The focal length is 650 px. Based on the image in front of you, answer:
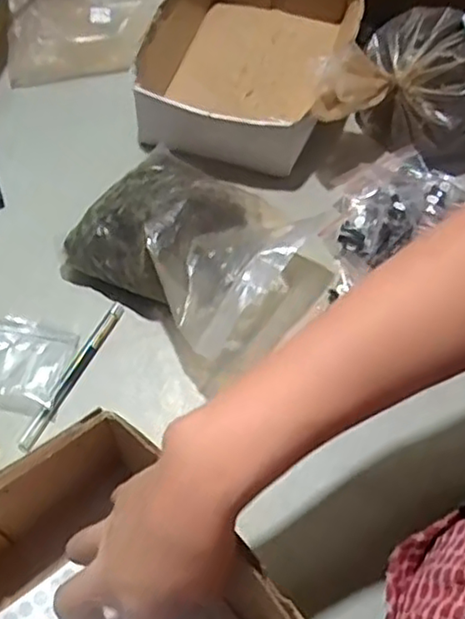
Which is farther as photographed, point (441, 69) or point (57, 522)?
point (441, 69)

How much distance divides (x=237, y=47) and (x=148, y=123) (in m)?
0.17

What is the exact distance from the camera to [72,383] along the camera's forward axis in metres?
0.51

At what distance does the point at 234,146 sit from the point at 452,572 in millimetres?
405

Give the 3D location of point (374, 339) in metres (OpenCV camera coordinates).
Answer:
(0.072, 0.015, 0.337)

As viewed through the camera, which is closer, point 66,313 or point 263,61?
point 66,313

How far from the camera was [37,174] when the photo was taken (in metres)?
0.64

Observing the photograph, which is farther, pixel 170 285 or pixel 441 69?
pixel 441 69

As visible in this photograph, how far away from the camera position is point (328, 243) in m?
0.59

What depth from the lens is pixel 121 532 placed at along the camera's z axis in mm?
368

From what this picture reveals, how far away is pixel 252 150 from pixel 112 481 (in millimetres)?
324

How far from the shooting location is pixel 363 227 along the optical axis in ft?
1.89

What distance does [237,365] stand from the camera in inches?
21.15

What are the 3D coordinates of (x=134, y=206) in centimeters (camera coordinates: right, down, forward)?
(-8.0, -8.4, 52.9)

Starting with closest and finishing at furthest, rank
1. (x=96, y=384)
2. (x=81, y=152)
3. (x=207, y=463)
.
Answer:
(x=207, y=463)
(x=96, y=384)
(x=81, y=152)

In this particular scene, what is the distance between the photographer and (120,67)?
70.6 centimetres

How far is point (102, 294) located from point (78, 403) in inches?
3.94

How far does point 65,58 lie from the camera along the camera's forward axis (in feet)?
2.28

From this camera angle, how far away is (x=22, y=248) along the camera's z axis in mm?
587

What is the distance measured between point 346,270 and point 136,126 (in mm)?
266

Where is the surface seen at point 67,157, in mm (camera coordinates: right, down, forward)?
(-167, -154, 649)

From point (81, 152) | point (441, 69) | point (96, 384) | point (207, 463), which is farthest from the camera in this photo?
point (81, 152)

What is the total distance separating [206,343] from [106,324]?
0.11 meters
